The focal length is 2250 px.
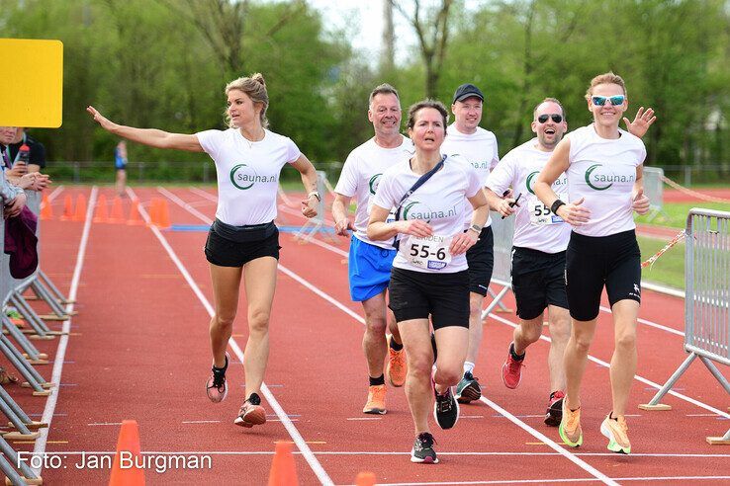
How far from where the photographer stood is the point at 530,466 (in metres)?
13.3

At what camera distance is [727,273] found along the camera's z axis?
15688 millimetres

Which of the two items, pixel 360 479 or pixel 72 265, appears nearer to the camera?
pixel 360 479

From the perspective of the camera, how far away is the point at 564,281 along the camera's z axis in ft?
54.2

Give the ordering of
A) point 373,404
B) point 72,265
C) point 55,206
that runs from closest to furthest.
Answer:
point 373,404 < point 72,265 < point 55,206

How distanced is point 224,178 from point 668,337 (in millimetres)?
9834

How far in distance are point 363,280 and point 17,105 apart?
14.5ft

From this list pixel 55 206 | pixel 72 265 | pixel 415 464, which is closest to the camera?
pixel 415 464

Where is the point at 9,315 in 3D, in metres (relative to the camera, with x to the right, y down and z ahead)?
(-3.82, 0.78, 24.15)

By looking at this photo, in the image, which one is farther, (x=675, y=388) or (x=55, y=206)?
(x=55, y=206)

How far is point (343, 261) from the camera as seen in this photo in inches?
1604

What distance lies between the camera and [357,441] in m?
14.5

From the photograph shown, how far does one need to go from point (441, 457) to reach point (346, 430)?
1.60m

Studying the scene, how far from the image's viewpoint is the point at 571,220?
13.5 meters

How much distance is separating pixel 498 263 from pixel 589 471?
46.9 ft

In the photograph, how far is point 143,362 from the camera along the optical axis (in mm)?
20619

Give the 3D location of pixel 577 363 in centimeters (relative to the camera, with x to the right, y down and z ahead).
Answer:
(137, 77, 1448)

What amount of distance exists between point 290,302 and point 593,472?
55.3 feet

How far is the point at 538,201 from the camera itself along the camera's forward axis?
1657 centimetres

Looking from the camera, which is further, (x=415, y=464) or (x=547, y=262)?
(x=547, y=262)

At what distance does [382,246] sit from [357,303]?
13.3 metres

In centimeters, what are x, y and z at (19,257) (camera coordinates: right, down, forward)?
(-271, 11, 1761)

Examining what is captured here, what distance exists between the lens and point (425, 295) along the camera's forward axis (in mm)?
13550
